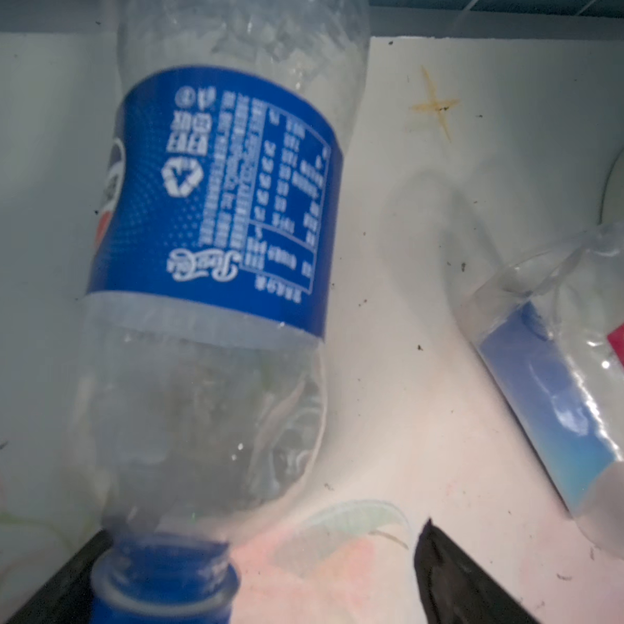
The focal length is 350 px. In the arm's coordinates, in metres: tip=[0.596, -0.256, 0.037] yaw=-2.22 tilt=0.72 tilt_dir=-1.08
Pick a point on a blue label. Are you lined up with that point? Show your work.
Blue label: at (211, 215)
Going straight down, the gripper lands at: (239, 520)
Gap right in the image ≈ -0.022 m
Gap up in the image ≈ 0.069 m
Image right, in the arm's axes = (cos(yaw), sin(yaw)) = (cos(-2.22), sin(-2.22)) = (-0.605, -0.797)
Image up, in the arm's axes = (-sin(yaw), cos(yaw)) = (0.797, -0.605)
Move = gap right * image right + gap up * image up = -0.022 * (-0.605, -0.797) + 0.069 * (0.797, -0.605) = (0.068, -0.024) m
Target = tip + move = (0.596, -0.256) + (0.068, -0.024) = (0.664, -0.280) m
Length of the move = sqrt(0.068^2 + (-0.024)^2) = 0.072 m
Lined up (within 0.02 m)? 0.072 >= 0.02, so no
